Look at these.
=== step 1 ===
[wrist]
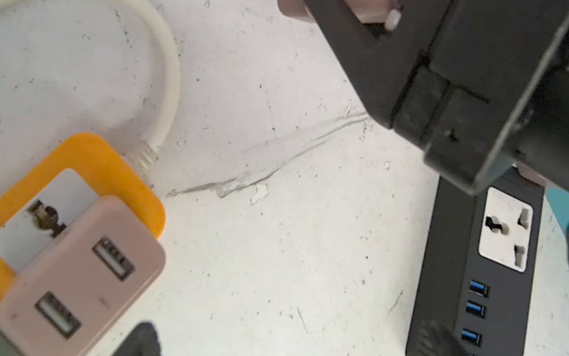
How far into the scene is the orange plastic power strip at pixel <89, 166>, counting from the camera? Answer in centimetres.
Approx. 17.7cm
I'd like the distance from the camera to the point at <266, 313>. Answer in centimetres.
Approx. 23.6cm
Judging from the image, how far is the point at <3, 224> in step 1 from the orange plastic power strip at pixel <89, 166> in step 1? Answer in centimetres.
Approx. 3.1cm
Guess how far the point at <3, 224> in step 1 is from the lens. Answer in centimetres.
Approx. 16.6cm
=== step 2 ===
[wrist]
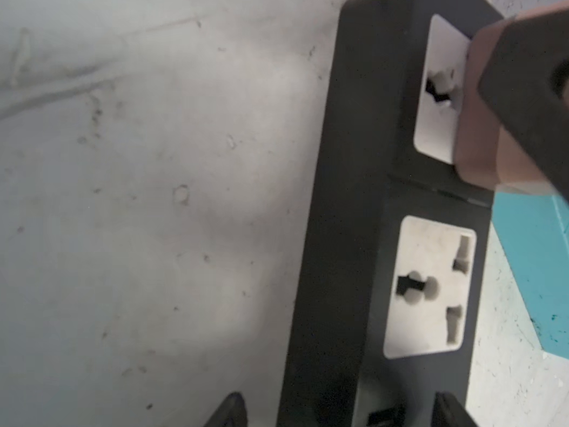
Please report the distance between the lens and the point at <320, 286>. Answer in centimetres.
Approx. 10.2cm
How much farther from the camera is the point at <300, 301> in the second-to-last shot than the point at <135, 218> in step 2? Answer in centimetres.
15.3cm
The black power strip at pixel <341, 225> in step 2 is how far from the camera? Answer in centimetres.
Approx. 9.7cm
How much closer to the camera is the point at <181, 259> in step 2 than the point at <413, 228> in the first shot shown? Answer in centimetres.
17.6cm
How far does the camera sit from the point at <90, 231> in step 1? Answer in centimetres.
Approx. 13.5cm
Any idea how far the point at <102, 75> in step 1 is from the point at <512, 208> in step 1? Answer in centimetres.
Approx. 22.1cm
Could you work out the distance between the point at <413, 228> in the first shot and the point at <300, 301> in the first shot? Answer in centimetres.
Approx. 7.6cm
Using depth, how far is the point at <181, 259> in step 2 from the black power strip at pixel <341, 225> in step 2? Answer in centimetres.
Approx. 4.1cm
